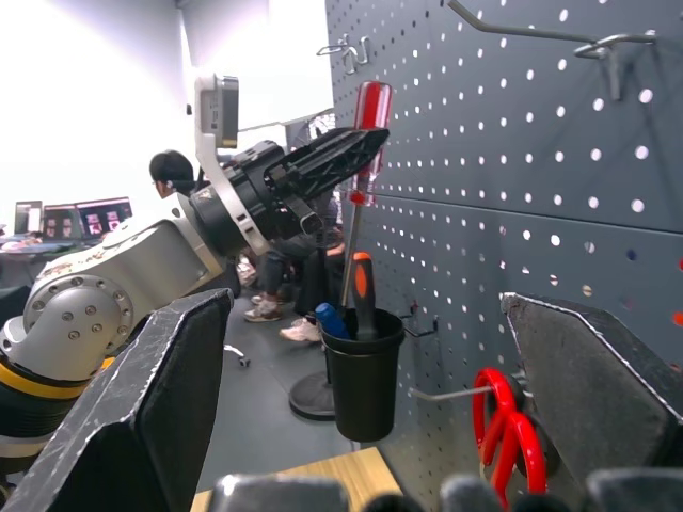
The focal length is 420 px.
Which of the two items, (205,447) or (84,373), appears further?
(84,373)

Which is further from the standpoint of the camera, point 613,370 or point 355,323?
point 355,323

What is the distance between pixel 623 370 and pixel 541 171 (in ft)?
0.716

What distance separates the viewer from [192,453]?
0.072 meters

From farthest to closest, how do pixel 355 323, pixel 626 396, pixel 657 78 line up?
pixel 355 323 > pixel 657 78 > pixel 626 396

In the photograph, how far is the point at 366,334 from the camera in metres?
0.413

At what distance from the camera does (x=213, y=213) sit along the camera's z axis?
27.0cm

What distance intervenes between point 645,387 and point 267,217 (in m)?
0.235

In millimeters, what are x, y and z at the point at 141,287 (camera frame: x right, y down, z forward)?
(-119, 20, 254)

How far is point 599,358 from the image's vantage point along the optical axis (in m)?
0.071

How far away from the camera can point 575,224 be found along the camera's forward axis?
237 mm

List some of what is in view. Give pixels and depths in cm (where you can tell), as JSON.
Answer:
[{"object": "person", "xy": [171, 171]}, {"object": "cup", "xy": [363, 373], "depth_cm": 39.7}, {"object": "steel shaft", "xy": [350, 251], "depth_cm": 38.8}]

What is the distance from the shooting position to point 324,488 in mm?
50

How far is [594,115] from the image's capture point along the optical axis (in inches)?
8.53

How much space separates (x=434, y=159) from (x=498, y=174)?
9.2cm

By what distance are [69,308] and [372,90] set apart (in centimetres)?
23.3

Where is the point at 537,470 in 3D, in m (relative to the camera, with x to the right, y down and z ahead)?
(0.106, 0.114, 0.221)

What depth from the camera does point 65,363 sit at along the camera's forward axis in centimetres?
24.3
